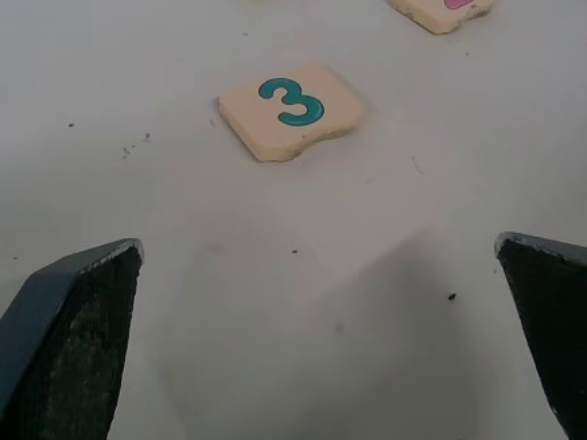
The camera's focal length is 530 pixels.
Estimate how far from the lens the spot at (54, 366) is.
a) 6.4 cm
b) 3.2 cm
a)
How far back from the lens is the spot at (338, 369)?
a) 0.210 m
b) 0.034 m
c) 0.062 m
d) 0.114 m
d)
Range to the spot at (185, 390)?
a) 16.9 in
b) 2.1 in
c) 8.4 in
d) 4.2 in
d)
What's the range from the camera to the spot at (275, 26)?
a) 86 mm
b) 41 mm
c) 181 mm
c)
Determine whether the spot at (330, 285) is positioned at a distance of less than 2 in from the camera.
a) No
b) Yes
a)
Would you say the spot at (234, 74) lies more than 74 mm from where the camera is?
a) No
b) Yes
b)
